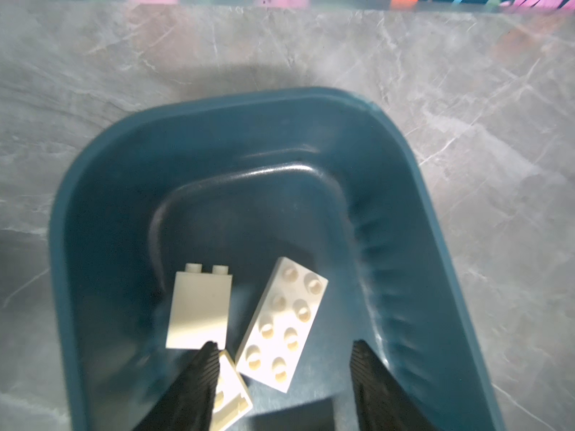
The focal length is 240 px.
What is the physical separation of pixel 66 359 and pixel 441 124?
28.2cm

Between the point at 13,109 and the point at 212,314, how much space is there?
0.574 ft

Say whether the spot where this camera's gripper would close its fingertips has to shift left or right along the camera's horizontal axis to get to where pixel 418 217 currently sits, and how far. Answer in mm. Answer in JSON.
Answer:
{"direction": "right", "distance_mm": 67}

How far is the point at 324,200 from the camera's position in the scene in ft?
0.577

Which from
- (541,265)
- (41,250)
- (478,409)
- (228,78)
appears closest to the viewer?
(478,409)

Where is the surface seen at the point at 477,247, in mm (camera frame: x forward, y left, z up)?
(201, -159, -25)

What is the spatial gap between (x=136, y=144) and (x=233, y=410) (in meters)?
0.135

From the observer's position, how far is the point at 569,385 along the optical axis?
0.196 meters

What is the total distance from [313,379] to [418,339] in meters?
0.070

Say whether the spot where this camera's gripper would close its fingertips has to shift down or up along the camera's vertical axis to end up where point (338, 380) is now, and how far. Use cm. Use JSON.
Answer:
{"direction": "down", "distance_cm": 5.0}

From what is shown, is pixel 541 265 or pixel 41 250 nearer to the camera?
pixel 41 250

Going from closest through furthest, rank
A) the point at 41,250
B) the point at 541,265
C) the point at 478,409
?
1. the point at 478,409
2. the point at 41,250
3. the point at 541,265

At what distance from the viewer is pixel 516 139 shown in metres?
0.231

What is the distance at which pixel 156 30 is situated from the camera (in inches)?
7.14

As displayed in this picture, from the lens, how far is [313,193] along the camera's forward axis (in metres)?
0.176

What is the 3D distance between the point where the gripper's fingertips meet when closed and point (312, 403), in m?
0.087

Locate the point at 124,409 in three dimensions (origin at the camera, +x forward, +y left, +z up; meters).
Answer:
(0.106, 0.072, -0.080)

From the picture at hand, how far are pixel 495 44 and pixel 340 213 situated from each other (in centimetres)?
25.4

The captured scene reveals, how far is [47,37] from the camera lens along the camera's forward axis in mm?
165

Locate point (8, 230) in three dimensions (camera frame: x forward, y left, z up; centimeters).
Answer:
(14.2, 16.3, -0.8)

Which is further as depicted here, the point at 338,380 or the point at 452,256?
the point at 452,256

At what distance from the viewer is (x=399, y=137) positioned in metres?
0.124

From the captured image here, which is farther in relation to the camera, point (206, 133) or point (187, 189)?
point (187, 189)

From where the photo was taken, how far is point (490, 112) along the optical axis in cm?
23.1

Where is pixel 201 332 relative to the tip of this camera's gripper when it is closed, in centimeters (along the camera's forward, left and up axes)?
(4.4, 4.9, -1.1)

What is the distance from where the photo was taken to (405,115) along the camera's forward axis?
0.691 ft

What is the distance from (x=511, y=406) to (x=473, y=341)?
139 millimetres
